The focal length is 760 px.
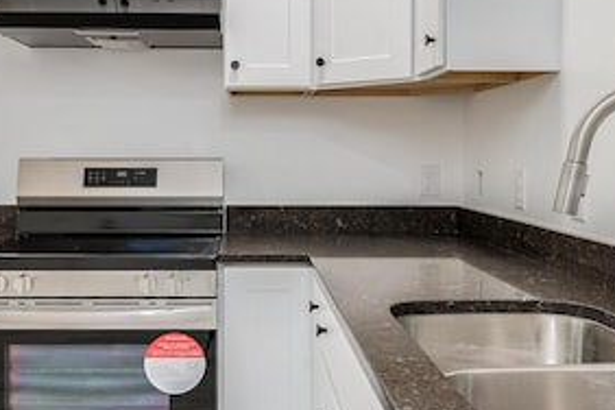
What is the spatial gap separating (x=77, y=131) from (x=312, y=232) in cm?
99

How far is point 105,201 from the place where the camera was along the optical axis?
2.78 m

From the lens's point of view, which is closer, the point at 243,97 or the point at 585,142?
the point at 585,142

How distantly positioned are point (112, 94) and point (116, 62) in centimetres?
13

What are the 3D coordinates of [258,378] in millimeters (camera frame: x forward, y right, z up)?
(2322, -152, -519)

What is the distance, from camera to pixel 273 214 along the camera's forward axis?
9.56 feet

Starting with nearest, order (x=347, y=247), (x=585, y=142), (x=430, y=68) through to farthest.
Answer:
1. (x=585, y=142)
2. (x=430, y=68)
3. (x=347, y=247)

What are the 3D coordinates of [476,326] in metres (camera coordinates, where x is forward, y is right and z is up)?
(1.55, 0.33, -0.24)

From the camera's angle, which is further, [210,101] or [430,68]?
[210,101]

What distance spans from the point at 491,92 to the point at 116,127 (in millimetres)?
1398

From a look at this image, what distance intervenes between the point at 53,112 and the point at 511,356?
2.01 metres

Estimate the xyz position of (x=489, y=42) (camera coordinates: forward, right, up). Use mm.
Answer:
(2040, 487, 440)

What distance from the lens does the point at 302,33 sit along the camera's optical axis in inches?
100

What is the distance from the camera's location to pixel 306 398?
7.66 ft

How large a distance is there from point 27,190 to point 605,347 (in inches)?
82.1

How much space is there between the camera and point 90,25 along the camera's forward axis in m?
2.34

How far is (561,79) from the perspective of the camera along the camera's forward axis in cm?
207

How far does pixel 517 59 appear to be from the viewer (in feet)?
6.74

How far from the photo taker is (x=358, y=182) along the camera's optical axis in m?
2.99

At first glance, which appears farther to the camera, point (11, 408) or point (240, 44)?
point (240, 44)

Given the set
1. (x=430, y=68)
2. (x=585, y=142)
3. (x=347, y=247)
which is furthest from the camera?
(x=347, y=247)

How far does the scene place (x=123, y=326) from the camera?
7.10 ft

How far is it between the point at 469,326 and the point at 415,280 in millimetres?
291
